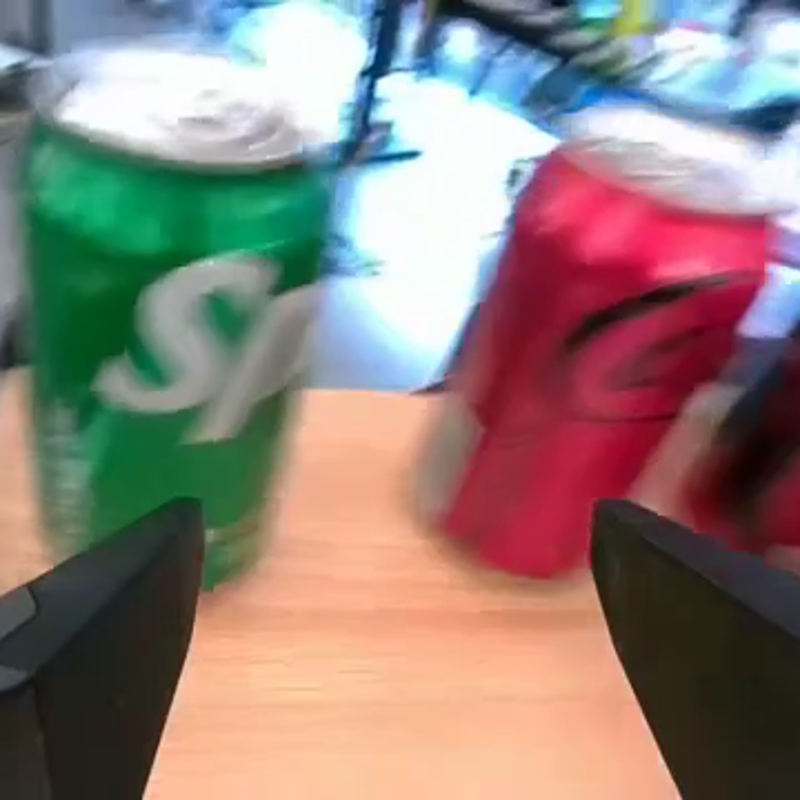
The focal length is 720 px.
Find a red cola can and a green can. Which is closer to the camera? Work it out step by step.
Red cola can: at (630, 270), depth ≈ 14.5 cm
Green can: at (176, 190), depth ≈ 11.8 cm
Comparison: 11.8 < 14.5
Closer to the camera: green can
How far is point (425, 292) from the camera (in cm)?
220.1
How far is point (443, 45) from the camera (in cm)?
291.6
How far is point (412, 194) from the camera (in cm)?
268.1
